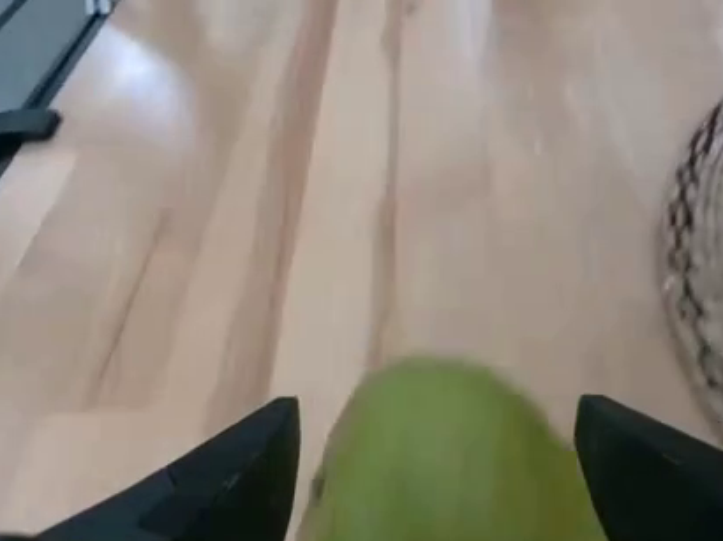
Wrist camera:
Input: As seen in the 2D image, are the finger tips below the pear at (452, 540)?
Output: No.
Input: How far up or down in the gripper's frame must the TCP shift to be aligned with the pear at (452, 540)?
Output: Down 42mm.
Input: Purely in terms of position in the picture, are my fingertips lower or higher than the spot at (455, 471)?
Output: Higher.
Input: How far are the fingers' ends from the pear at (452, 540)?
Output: Around 45mm.
